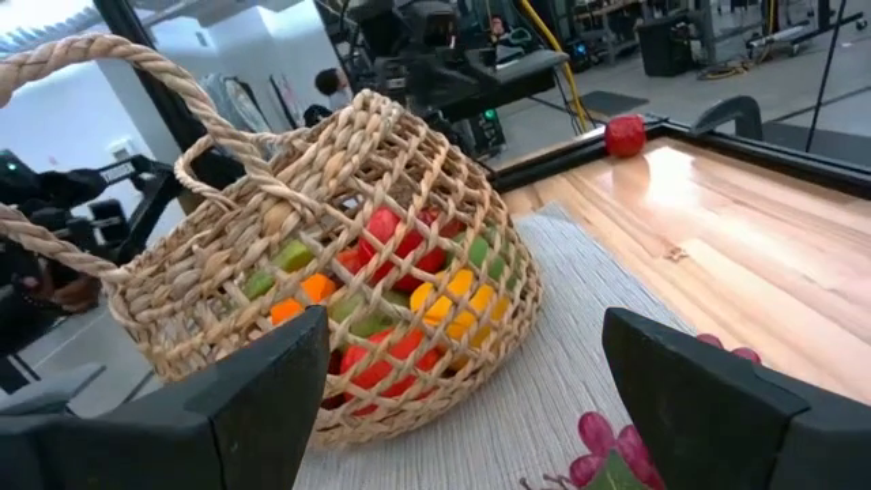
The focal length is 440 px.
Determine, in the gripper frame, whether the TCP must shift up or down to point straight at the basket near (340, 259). down
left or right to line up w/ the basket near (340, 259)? left
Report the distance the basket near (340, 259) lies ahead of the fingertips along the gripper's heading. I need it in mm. 143
